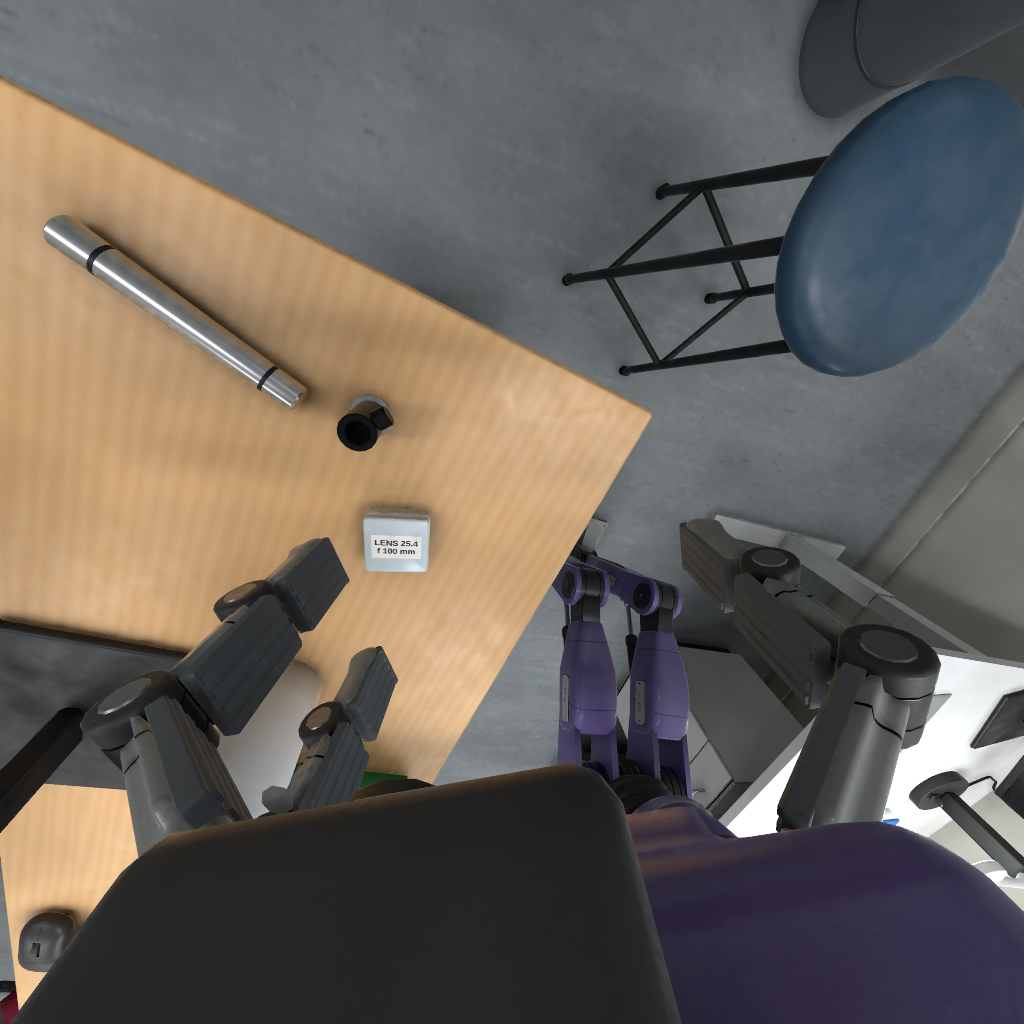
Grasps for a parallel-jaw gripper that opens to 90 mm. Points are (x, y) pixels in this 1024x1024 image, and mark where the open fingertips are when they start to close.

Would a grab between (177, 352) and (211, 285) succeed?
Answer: Yes

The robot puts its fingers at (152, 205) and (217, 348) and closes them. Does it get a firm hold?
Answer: No

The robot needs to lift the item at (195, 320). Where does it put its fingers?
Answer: [[185, 349], [216, 297]]

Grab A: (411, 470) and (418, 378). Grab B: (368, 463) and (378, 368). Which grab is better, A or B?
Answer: B

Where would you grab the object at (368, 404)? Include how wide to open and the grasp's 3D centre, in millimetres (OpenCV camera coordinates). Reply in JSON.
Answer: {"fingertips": [[361, 385], [383, 451]], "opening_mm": 47, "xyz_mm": [-99, -65, 268]}

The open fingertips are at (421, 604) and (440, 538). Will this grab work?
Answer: No

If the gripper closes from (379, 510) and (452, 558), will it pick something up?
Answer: No

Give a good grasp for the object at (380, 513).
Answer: [[354, 534], [442, 536]]

